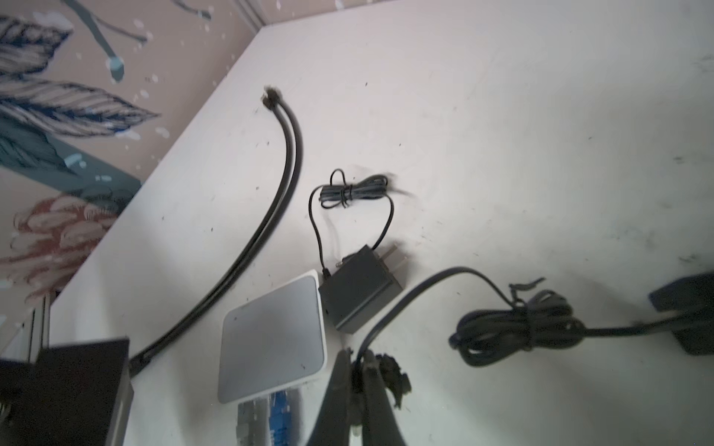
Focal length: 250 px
Input: the power adapter located at (359, 297) how wide
Answer in cm. Tell me briefly.
Output: Approximately 5.2 cm.
Input: Could you tell me how far apart the power adapter located at (359, 297) and the switch located at (270, 335) really are? Answer in cm. Answer in a sentence.
Output: My estimate is 8.0 cm.
